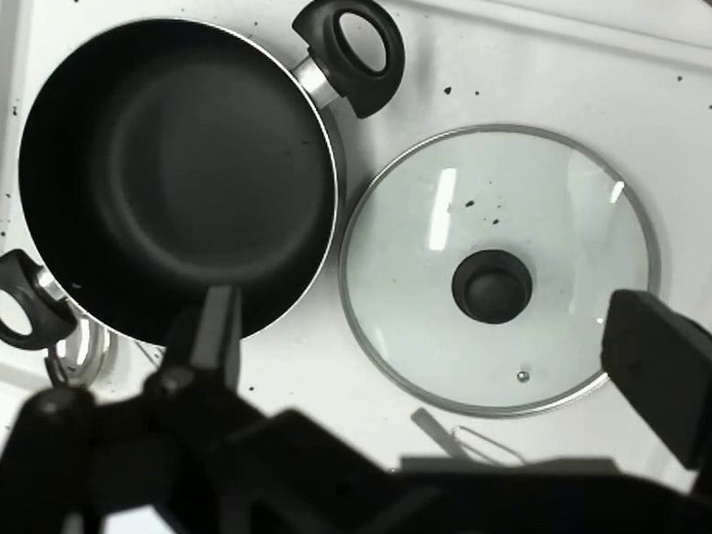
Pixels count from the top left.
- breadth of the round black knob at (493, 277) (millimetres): 60
